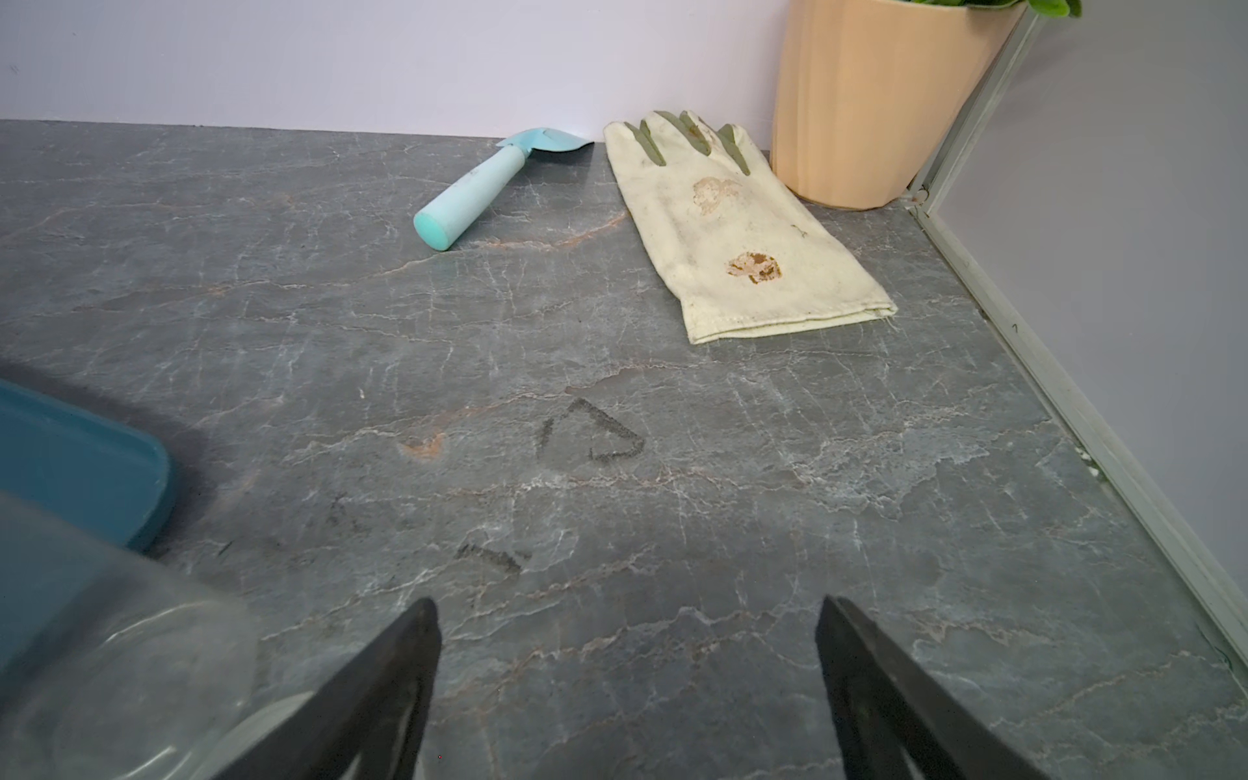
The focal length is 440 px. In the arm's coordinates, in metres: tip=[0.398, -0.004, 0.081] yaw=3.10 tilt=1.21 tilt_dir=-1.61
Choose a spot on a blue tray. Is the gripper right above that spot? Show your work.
Blue tray: pixel (119, 469)
Spot straight below the gripper: (627, 693)
Offset right in the image: about -0.212 m
Offset up in the image: about 0.067 m
Image right, in the arm's axes = (cos(yaw), sin(yaw)) = (cos(3.10), sin(3.10)) = (-0.999, 0.042)
Image up, in the arm's axes = (-sin(yaw), cos(yaw)) = (-0.042, -0.999)
Move = offset right * image right + offset up * image up = -0.212 * (-0.999, 0.042) + 0.067 * (-0.042, -0.999) = (0.209, -0.076) m
Goal = tip + move = (0.398, -0.004) + (0.209, -0.076) = (0.607, -0.080) m
Distance to move = sqrt(0.209^2 + (-0.076)^2) = 0.222 m
Lined up (within 0.02 m)? 0.222 >= 0.02, so no
